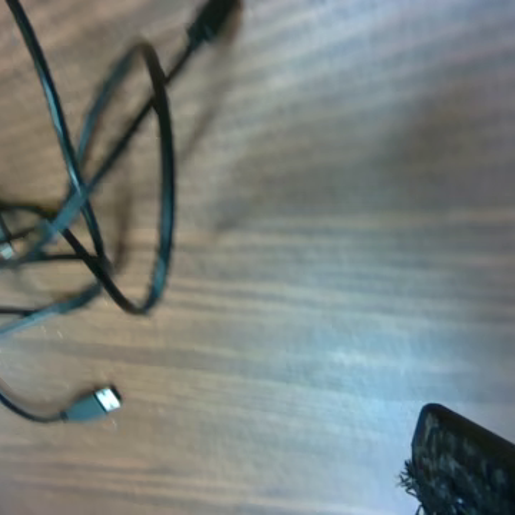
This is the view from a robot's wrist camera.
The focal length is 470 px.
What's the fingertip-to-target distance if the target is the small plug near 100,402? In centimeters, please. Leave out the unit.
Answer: 21.8
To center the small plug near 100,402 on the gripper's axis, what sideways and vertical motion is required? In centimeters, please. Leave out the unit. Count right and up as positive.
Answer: -5.9, -13.8
